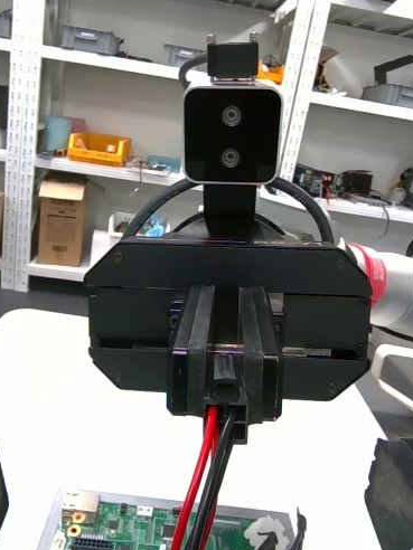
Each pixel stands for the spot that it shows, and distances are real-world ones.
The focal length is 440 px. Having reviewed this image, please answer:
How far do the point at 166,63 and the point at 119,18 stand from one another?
0.429m

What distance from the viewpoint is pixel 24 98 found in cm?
212.8

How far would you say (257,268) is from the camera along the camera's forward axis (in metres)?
0.170

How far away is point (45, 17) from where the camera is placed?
205.4 centimetres

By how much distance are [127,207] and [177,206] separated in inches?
11.52

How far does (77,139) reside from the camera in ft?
7.548

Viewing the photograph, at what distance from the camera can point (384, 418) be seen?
1.186 m

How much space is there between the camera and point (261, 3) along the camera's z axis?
2110 mm

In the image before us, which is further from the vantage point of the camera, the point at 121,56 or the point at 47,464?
the point at 121,56

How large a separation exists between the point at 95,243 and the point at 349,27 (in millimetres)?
1737

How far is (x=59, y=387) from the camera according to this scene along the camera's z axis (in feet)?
2.320

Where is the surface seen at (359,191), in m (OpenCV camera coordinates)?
(0.954, -0.522, 2.731)

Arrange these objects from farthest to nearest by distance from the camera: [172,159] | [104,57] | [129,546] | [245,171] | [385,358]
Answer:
1. [172,159]
2. [104,57]
3. [385,358]
4. [129,546]
5. [245,171]

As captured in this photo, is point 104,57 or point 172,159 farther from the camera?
point 172,159

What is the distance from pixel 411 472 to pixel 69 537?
11.99 inches

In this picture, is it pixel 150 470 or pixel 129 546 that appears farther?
pixel 150 470

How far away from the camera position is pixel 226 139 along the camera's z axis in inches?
7.32

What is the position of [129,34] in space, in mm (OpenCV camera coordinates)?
(-406, -1273, 2244)

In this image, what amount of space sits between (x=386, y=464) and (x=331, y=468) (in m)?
0.616

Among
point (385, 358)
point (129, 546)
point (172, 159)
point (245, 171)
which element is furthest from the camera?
point (172, 159)

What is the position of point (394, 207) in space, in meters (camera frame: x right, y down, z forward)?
(1.155, -0.418, 2.698)

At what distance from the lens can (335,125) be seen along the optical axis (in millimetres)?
2616

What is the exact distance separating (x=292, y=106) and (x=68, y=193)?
1.251 meters
